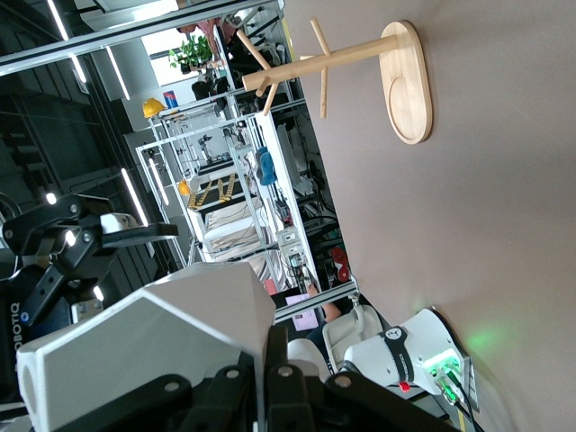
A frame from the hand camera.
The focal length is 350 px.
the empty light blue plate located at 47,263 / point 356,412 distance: not in view
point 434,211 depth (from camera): 706 mm
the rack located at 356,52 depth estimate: 610 mm
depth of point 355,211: 1219 mm
